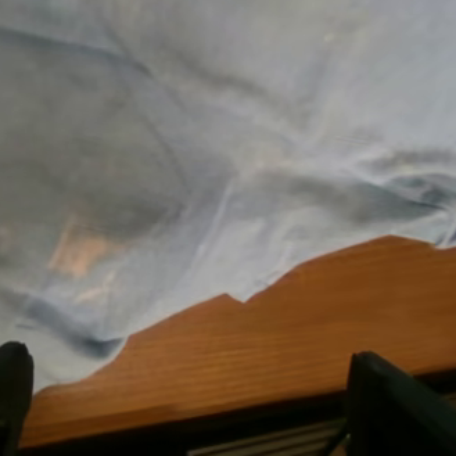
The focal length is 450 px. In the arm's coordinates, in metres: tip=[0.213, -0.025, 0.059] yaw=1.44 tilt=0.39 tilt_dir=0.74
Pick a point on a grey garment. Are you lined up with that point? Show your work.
Grey garment: at (161, 124)
Going straight down, the gripper lands at: (125, 173)
Gap right in the picture: about 0.013 m
Gap up in the picture: about 0.016 m
Picture right, in the arm's axes = (cos(yaw), sin(yaw)) = (cos(1.44), sin(1.44)) = (0.130, 0.991)
Picture up, in the arm's axes = (-sin(yaw), cos(yaw)) = (-0.991, 0.130)
Move = gap right * picture right + gap up * picture up = 0.013 * (0.130, 0.991) + 0.016 * (-0.991, 0.130) = (-0.014, 0.015) m
Target = tip + move = (0.213, -0.025) + (-0.014, 0.015) = (0.199, -0.010) m
Distance to move = sqrt((-0.014)^2 + 0.015^2) = 0.021 m
Lined up (within 0.02 m)? 0.021 >= 0.02, so no
